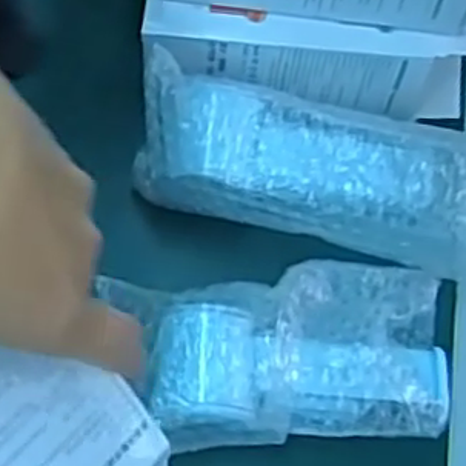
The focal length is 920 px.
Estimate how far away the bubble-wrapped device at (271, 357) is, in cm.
47.9
